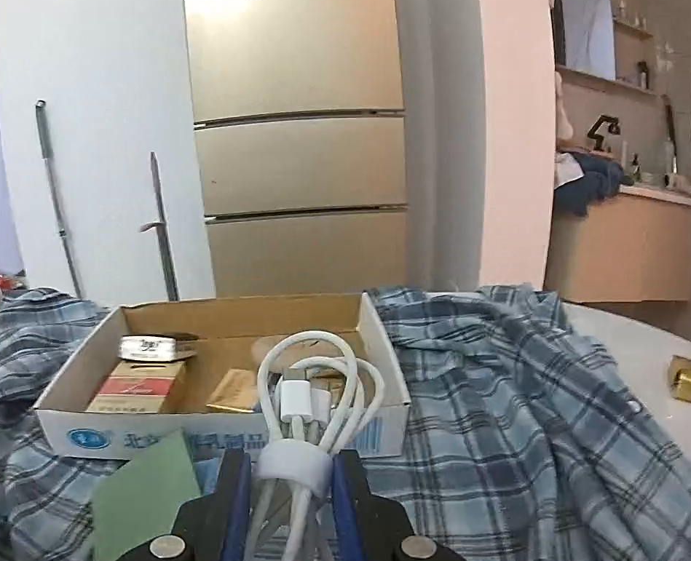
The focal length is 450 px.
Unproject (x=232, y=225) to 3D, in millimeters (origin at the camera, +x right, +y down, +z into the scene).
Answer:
(-285, -144, 1120)

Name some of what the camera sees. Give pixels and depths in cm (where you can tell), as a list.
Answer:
- shallow cardboard box [228, 440]
- white table [651, 335]: 44.0 cm
- green card [148, 495]: 19.3 cm
- coiled white cable [312, 393]

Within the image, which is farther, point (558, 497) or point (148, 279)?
point (148, 279)

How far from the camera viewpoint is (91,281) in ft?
5.34

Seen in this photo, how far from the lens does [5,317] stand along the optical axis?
39.1 cm

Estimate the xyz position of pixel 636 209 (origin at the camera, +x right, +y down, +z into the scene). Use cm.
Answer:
(100.1, -27.6, 128.8)

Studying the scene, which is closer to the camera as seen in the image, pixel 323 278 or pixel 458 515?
pixel 458 515

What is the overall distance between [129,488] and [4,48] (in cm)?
194.8

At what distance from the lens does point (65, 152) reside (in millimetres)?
1443

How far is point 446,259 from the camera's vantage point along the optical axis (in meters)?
1.61

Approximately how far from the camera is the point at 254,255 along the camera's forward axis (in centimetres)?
115.3

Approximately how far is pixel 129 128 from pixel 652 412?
169.7cm

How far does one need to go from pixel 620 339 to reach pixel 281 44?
0.96m

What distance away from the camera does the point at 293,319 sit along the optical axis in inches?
16.52

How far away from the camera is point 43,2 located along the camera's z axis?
1.22 metres

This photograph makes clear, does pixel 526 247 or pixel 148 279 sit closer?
pixel 526 247

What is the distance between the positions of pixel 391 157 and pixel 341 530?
1097mm

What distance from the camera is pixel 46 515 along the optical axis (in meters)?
0.19
